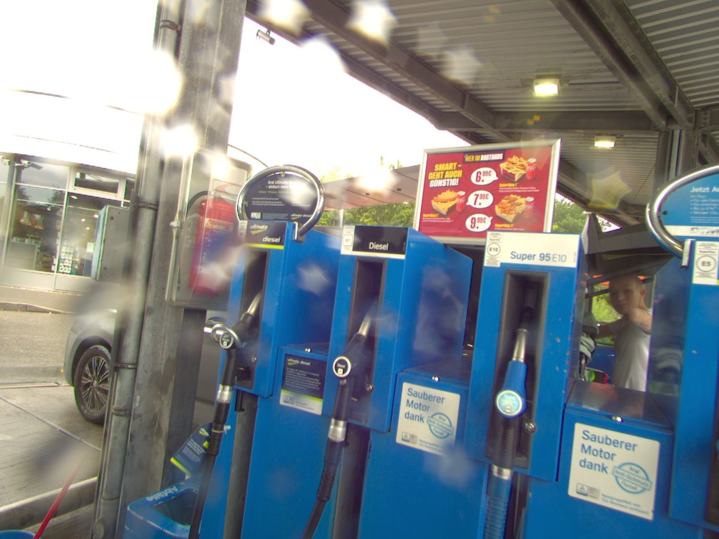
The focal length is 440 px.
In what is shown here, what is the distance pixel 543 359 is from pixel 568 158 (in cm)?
125

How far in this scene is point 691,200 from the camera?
24.2 feet

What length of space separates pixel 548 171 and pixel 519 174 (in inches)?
4.1

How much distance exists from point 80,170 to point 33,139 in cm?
136

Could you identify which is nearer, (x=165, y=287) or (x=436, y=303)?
(x=436, y=303)

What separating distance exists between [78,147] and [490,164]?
1436 cm

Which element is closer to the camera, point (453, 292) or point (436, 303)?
point (436, 303)

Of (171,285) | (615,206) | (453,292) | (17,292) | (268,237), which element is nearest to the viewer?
(268,237)

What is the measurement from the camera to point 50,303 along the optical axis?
33.7 ft

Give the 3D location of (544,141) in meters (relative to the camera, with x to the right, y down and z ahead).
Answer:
(0.48, -0.32, 1.19)

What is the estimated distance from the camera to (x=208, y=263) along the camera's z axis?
68.8 inches

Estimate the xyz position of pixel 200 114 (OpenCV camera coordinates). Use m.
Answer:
(-0.71, -0.67, 1.97)

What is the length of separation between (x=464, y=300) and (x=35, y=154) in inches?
582

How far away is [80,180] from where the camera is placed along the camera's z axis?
49.2ft

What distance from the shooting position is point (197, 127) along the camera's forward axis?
2008mm

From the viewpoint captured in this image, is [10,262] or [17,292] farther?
[10,262]

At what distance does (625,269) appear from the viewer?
212cm

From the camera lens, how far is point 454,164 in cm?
150

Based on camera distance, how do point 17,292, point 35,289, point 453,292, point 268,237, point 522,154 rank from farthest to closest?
1. point 35,289
2. point 17,292
3. point 453,292
4. point 268,237
5. point 522,154

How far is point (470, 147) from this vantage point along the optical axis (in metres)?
1.42

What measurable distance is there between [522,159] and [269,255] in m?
0.81

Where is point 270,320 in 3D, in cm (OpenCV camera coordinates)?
(-59, 33, 292)

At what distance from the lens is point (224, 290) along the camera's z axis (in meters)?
1.85
